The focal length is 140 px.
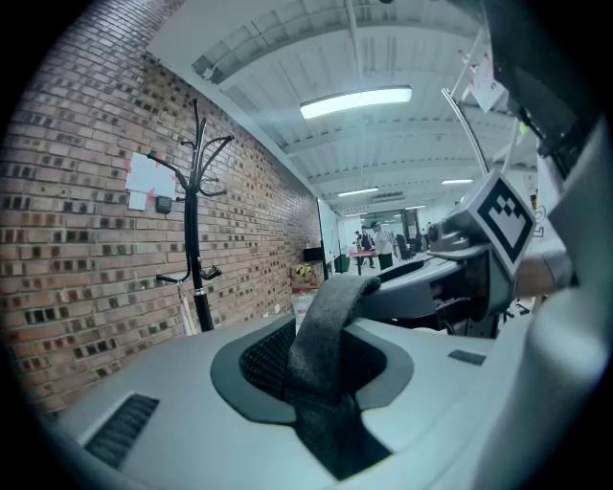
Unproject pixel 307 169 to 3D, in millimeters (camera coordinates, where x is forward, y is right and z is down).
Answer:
(2993, 8, -1674)

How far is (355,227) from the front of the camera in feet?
12.48

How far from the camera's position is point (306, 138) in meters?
2.02

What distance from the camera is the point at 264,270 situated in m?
1.46

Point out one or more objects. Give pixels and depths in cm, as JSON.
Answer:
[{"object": "strap", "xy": [326, 325], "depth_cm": 8.0}]

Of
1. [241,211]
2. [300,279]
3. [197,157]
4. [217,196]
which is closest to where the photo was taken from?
[197,157]

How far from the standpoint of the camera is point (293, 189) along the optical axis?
232.2 cm

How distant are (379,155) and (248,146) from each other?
2.66 meters

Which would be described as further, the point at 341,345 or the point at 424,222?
the point at 424,222

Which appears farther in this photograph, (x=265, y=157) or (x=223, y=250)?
(x=265, y=157)

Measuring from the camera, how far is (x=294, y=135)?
1.92 metres

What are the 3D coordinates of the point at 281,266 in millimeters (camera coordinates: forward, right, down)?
(1771, -329, 268)

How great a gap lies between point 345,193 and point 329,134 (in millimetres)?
1926

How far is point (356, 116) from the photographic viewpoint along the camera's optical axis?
1578mm

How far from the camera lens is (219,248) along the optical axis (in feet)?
3.16

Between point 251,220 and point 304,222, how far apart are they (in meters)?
1.42

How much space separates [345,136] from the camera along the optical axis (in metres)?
1.87

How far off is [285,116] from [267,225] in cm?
149.5
